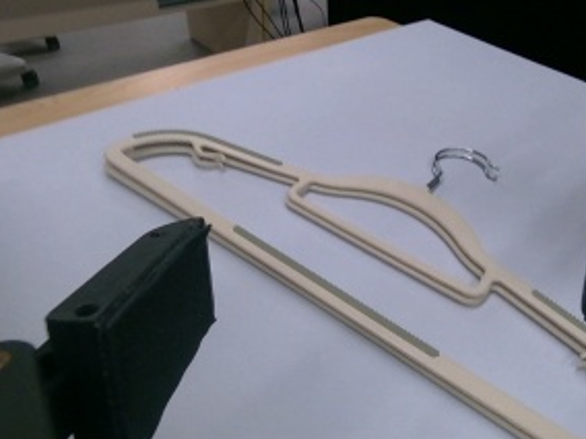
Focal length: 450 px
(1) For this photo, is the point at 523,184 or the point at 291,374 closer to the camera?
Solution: the point at 291,374
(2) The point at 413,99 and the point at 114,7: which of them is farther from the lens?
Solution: the point at 114,7
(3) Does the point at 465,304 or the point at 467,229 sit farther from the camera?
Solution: the point at 467,229
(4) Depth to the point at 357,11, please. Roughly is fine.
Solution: approximately 55 in
